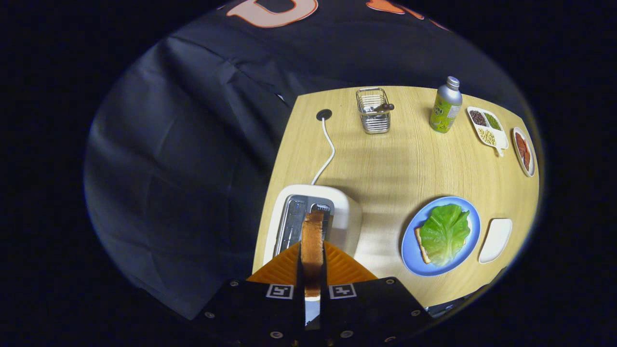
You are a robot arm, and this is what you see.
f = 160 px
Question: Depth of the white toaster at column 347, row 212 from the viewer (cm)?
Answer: 20.0

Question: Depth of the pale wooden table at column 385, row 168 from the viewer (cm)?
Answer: 35.5

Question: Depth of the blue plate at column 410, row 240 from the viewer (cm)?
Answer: 26.4

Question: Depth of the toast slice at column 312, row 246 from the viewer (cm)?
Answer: 11.2

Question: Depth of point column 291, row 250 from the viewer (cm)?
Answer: 12.3

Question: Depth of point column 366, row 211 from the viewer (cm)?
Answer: 34.4

